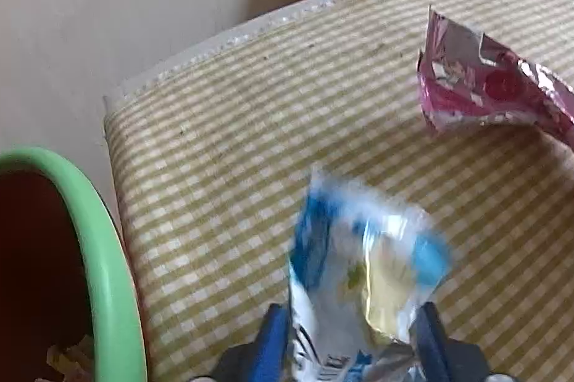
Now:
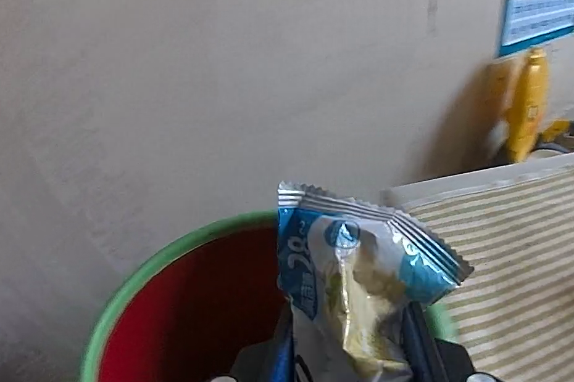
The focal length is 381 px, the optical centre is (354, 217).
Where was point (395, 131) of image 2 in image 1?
[183, 27]
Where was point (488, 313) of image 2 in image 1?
[187, 214]
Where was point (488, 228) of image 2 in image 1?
[208, 100]
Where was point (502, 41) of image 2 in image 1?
out of view
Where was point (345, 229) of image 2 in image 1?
moved
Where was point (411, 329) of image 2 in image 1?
on the gripper
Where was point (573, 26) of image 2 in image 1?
out of view
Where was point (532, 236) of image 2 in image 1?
[269, 92]
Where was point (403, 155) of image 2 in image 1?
hidden
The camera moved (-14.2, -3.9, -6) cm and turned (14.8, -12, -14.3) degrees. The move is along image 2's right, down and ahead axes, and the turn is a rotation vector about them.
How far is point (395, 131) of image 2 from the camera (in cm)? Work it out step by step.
Match in image 1: (183, 27)
Lens distortion: too large to triangulate
Estimated depth ≈ 59.0 cm
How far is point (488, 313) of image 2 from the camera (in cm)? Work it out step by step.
Match in image 1: (187, 214)
Lens distortion: too large to triangulate
Estimated depth ≈ 25.2 cm
